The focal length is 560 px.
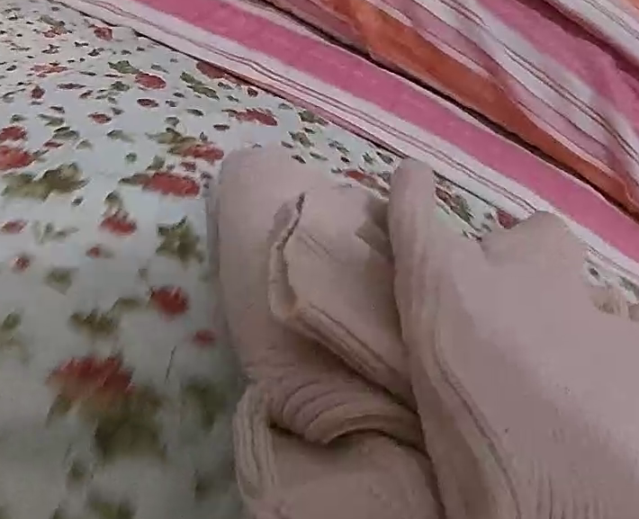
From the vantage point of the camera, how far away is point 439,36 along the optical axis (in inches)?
15.73

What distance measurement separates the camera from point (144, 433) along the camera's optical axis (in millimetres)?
135

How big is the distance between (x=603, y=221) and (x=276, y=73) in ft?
0.934

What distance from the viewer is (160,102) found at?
283 mm

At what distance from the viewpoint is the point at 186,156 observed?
9.83 inches

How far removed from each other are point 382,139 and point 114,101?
176 millimetres

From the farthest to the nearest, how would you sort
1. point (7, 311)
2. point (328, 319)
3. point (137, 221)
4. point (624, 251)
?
point (624, 251)
point (137, 221)
point (7, 311)
point (328, 319)

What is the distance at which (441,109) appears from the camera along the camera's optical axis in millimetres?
424

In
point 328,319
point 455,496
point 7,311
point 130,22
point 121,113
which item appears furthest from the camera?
point 130,22

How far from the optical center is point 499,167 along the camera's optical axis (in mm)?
398

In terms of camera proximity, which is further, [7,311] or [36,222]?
[36,222]

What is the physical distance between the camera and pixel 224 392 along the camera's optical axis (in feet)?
0.513

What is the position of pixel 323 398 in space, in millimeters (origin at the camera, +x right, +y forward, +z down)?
(0, 105, 27)

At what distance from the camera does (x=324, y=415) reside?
102 millimetres

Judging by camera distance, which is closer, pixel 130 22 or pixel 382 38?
pixel 130 22

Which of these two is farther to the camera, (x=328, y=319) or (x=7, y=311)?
(x=7, y=311)

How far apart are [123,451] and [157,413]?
0.052ft

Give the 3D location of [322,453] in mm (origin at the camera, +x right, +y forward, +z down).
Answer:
(0, 99, 36)

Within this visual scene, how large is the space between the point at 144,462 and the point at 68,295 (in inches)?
2.39

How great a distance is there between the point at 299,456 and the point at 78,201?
144 mm

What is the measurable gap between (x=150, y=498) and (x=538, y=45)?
0.408 meters

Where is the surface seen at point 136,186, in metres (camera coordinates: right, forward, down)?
(-0.075, 0.217, -0.031)

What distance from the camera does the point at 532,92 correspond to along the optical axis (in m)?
0.405
